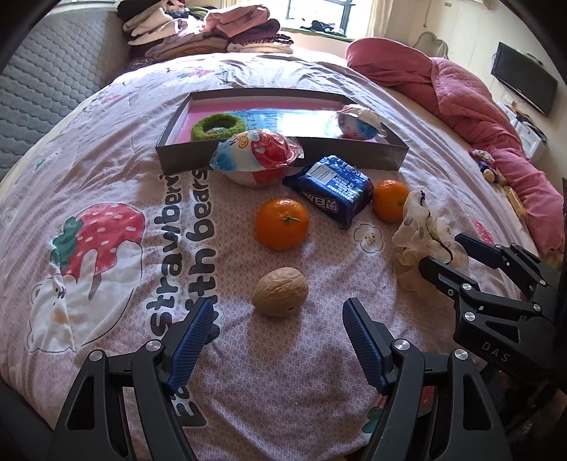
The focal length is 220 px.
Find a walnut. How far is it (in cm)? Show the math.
Pixel: (280, 292)
Endpoints: (270, 317), (291, 267)
Span in pixels = √((291 - 270)² + (317 - 267)²) = 54 px
Actual span ≈ 3.2 cm
Depth = focal length · actual span / span in pixels = 220 · 3.2 / 54 = 13.0 cm
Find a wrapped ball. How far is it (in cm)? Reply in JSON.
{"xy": [358, 122], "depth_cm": 24.0}
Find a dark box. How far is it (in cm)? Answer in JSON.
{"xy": [354, 156], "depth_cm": 23.1}
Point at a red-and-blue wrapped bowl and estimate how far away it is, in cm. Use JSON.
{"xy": [255, 156], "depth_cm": 15.7}
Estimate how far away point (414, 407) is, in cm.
4.1
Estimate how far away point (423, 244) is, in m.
0.139
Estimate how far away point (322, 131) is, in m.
0.286
